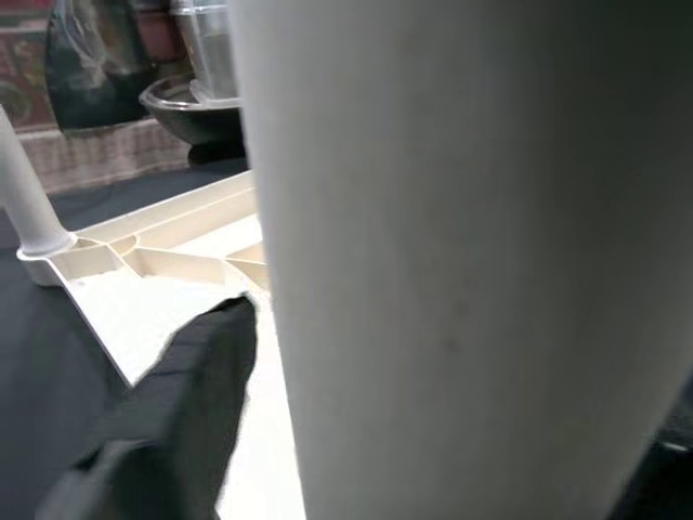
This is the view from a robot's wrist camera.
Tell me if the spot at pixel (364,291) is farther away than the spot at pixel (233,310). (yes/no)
no

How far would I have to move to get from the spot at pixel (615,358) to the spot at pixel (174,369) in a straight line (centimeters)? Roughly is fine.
7 cm

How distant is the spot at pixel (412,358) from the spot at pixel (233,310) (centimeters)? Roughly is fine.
5 cm

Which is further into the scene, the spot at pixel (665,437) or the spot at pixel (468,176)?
the spot at pixel (665,437)

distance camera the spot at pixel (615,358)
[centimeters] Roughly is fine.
5 cm

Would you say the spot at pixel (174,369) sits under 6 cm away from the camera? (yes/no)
no

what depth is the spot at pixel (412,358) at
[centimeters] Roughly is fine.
5 cm

